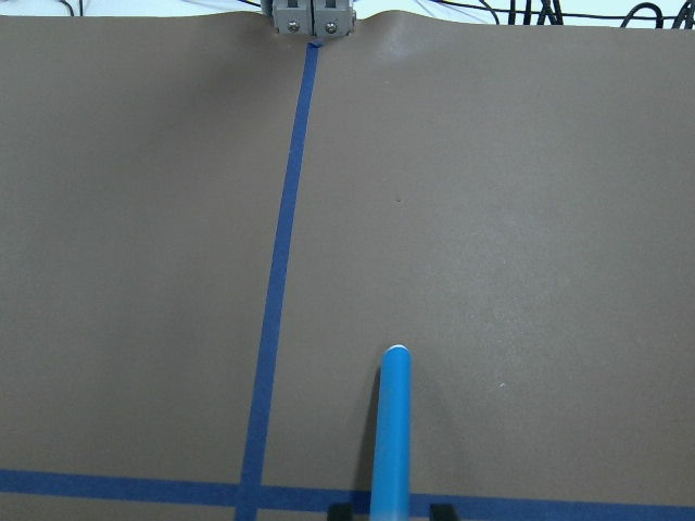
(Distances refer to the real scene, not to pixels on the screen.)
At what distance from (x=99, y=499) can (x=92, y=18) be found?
431 mm

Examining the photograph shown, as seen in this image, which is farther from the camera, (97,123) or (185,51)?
(185,51)

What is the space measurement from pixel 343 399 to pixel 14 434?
16.8 cm

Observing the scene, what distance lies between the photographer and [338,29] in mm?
439

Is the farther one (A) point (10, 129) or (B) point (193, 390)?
(A) point (10, 129)

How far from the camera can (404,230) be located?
0.324 metres

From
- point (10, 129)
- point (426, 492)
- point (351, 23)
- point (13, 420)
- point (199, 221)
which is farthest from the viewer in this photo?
point (351, 23)

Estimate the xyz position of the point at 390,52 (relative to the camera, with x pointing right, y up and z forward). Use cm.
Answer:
(3.7, 17.8, 43.2)

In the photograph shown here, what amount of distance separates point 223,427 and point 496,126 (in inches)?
11.19

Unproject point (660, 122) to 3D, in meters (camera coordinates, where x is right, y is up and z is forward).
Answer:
(0.237, 0.104, 0.378)

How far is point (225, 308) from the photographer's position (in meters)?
0.292

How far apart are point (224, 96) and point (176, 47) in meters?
0.086

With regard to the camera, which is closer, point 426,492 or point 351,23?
point 426,492

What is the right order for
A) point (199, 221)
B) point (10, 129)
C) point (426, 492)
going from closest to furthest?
point (426, 492) < point (199, 221) < point (10, 129)

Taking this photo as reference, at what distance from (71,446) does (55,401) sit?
0.028m

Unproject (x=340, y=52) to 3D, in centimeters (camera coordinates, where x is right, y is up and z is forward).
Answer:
(-0.6, 17.8, 43.3)

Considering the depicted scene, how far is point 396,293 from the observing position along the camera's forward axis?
0.975ft

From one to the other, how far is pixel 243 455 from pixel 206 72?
0.315m

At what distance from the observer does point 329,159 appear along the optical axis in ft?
1.186

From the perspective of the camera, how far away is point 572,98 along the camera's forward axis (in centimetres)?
39.6

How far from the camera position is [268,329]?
285 mm

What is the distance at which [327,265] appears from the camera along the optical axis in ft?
1.014

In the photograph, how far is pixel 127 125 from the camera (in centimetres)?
38.5
